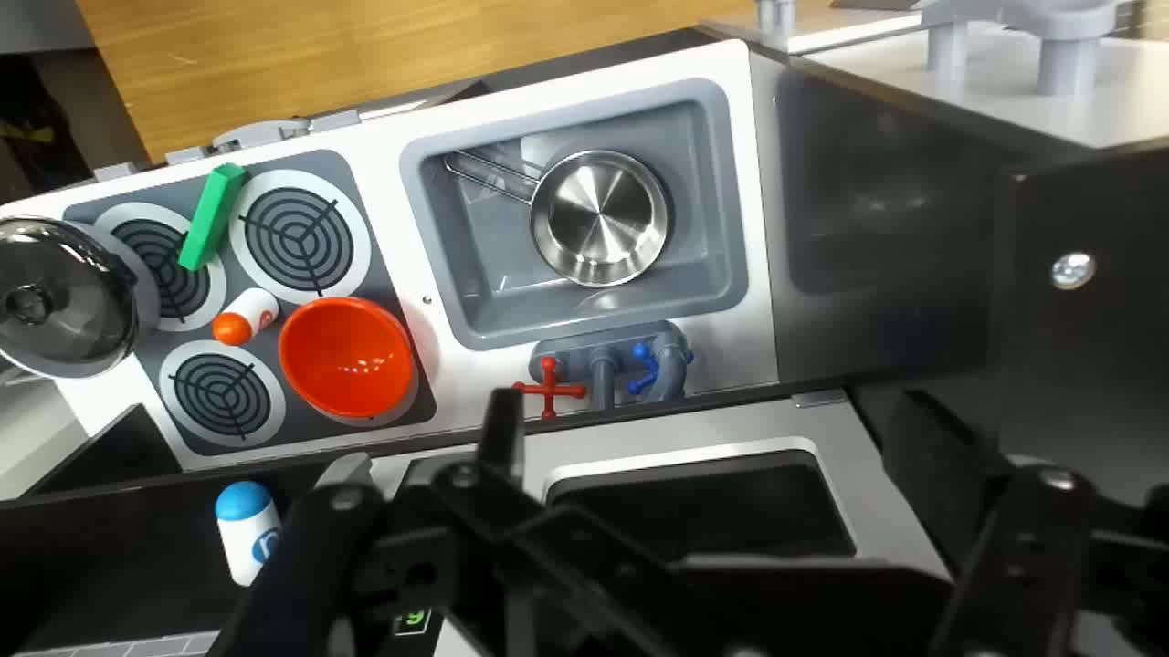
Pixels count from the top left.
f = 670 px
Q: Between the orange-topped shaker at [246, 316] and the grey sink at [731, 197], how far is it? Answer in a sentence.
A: It's about 39.9 cm.
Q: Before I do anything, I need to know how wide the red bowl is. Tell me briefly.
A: 11.3 cm
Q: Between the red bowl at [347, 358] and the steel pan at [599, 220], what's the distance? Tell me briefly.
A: ~24.9 cm
